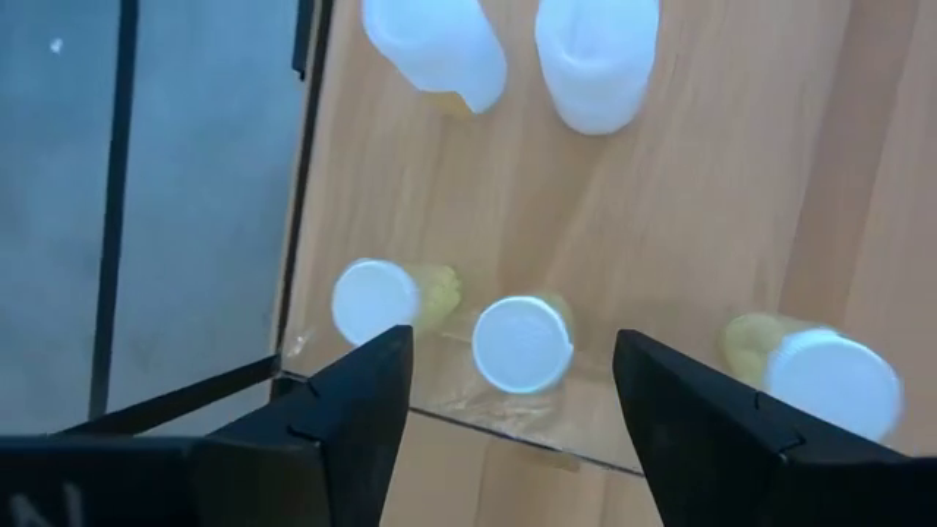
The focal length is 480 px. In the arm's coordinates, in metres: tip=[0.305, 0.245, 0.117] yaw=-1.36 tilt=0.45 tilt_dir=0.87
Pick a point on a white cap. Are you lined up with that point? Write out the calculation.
White cap: at (521, 346)
Where the gripper would land: (531, 338)
Error right in the image ≈ -0.003 m
Error up in the image ≈ -0.003 m
Image right, in the arm's axes = (cos(yaw), sin(yaw)) = (cos(-1.36), sin(-1.36)) = (0.209, -0.978)
Image up, in the arm's axes = (-sin(yaw), cos(yaw)) = (0.978, 0.209)
Move = error right × image right + error up × image up = -0.003 × (0.209, -0.978) + (-0.003) × (0.978, 0.209) = (-0.004, 0.002) m
Goal = tip + move = (0.305, 0.245) + (-0.004, 0.002) = (0.301, 0.247) m
Length of the move = √((-0.004)² + 0.002²) = 0.004 m
Lined up (within 0.02 m)? 0.004 < 0.02, so yes
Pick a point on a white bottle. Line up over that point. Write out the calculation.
White bottle: at (596, 34)
Where the gripper would land: (531, 338)
Error right in the image ≈ 0.018 m
Error up in the image ≈ 0.079 m
Image right, in the arm's axes = (cos(yaw), sin(yaw)) = (cos(-1.36), sin(-1.36)) = (0.209, -0.978)
Image up, in the arm's axes = (-sin(yaw), cos(yaw)) = (0.978, 0.209)
Move = error right × image right + error up × image up = 0.018 × (0.209, -0.978) + 0.079 × (0.978, 0.209) = (0.081, -0.001) m
Goal = tip + move = (0.305, 0.245) + (0.081, -0.001) = (0.386, 0.244) m
Length of the move = √(0.081² + (-0.001)²) = 0.081 m
Lined up to begin with (within 0.02 m)? 0.081 ≥ 0.02, so no
